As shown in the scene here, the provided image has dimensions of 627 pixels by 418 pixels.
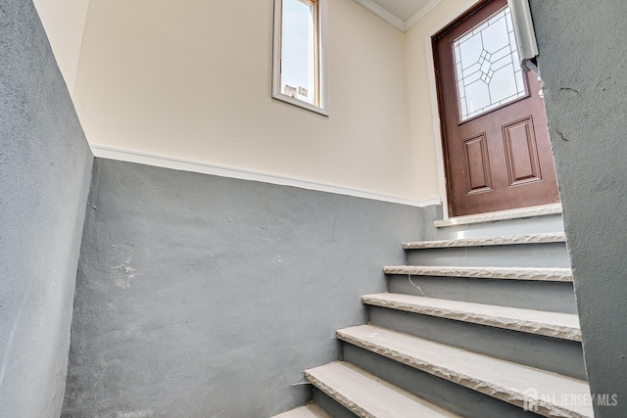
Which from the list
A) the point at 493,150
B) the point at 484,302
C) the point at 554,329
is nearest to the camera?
the point at 554,329

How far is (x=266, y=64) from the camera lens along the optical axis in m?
1.76

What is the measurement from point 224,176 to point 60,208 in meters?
0.70

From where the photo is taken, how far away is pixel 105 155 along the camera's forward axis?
3.73 ft

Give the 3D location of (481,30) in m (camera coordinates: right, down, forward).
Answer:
(1.39, -1.47, 2.25)

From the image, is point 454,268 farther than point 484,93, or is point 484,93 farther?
point 484,93

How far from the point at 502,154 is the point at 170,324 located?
7.85 ft

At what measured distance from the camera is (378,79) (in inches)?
94.7

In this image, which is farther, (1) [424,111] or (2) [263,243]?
(1) [424,111]

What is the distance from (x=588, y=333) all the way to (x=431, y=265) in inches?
51.7

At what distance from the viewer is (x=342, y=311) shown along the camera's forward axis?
160 centimetres

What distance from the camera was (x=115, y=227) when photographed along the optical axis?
1094mm

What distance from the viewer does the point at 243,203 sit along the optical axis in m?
1.40

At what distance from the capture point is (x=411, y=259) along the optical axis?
6.47 feet

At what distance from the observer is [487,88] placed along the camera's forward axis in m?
2.19

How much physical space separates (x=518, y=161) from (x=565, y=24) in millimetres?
1665

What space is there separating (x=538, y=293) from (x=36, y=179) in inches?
66.0

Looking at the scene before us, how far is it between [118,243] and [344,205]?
3.94 ft

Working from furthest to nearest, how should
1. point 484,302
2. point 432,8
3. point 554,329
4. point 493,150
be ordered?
1. point 432,8
2. point 493,150
3. point 484,302
4. point 554,329

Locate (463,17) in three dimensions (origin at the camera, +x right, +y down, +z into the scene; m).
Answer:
(1.30, -1.66, 2.36)

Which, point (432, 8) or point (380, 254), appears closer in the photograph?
point (380, 254)

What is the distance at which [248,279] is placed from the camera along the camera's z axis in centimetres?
134

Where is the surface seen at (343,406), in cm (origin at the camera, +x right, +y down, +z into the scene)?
(13, 86, 119)
